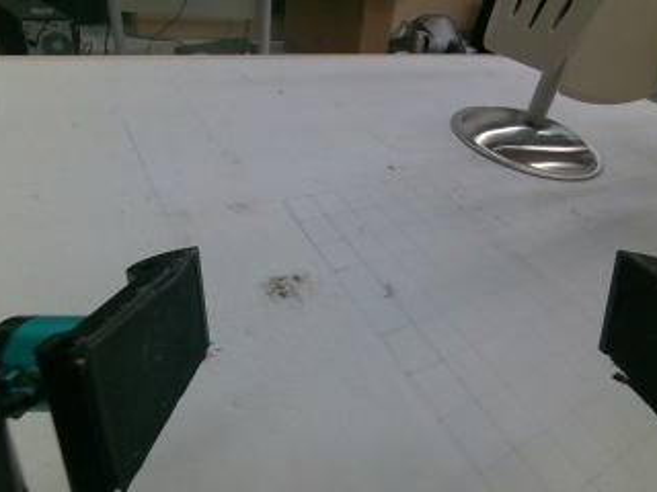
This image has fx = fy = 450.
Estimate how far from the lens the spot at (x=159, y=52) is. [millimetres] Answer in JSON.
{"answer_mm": 2207}

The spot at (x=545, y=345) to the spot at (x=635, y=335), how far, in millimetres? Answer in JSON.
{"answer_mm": 163}

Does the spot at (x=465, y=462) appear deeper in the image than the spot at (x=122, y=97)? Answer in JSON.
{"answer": false}

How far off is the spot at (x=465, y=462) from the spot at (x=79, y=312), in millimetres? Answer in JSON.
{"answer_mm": 174}

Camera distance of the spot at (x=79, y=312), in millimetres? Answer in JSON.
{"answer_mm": 202}

